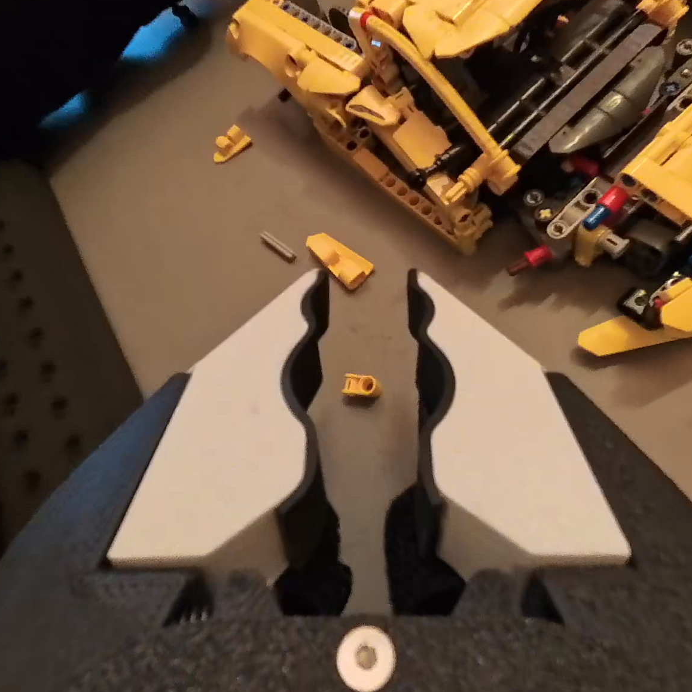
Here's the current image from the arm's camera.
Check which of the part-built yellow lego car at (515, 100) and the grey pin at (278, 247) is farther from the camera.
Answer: The grey pin, it's more distant.
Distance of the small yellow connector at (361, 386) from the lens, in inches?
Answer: Around 8 in.
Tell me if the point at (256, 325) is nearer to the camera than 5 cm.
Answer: no
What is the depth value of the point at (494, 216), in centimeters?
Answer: Somewhere near 20 cm.
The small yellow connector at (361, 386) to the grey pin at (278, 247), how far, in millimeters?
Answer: That's roughly 85 mm.
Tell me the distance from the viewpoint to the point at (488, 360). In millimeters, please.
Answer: Somewhere near 96 mm.
